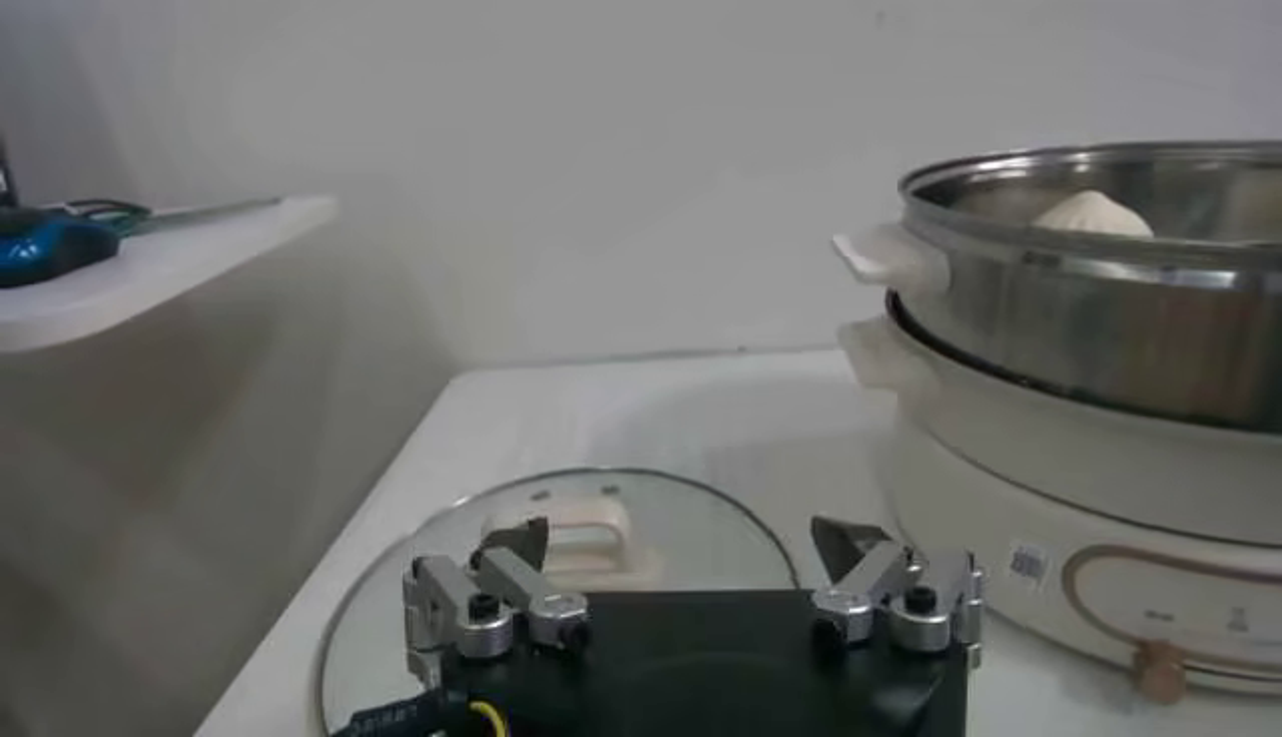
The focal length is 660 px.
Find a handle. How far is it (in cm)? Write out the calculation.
Position in the image: (892, 261)
Endpoints: (837, 254), (947, 261)
Size in pixels = sqrt((947 - 837)^2 + (261 - 254)^2) = 110 px
True size: about 5.8 cm
Depth = focal length * true size / size in pixels = 660 * 5.8 / 110 = 34.8 cm
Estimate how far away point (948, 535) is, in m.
0.37
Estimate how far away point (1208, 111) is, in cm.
60.3
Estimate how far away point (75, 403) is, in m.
0.78
